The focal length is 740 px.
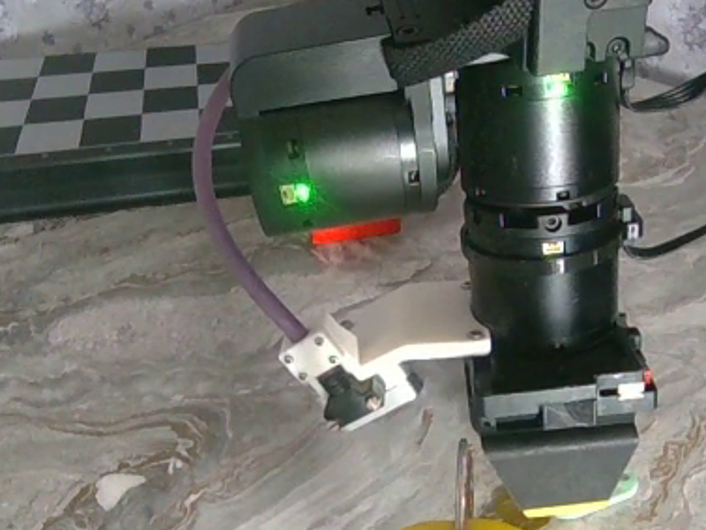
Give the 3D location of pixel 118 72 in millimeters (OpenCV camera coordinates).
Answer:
(-182, -151, 609)

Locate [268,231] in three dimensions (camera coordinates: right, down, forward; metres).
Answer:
(-0.026, -0.011, 0.241)

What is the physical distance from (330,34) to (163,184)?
1.079 feet

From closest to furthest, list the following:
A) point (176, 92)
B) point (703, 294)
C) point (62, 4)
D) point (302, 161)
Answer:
point (302, 161), point (703, 294), point (176, 92), point (62, 4)

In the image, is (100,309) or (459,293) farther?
(100,309)

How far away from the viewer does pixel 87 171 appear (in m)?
0.51

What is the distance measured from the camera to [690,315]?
0.42m

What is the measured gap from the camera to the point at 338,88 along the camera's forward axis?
0.730ft

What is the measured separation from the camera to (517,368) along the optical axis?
0.26 meters

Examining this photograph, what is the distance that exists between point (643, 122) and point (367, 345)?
440 millimetres

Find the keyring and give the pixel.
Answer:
[459,491]

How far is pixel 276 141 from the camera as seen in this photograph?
0.23 metres

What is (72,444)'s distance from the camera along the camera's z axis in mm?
373

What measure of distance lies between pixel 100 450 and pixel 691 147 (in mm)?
488

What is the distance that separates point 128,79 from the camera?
0.60m

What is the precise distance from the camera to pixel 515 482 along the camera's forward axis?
0.28 metres

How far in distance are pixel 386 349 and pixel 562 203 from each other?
84 mm

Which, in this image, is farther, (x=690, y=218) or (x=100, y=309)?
(x=690, y=218)
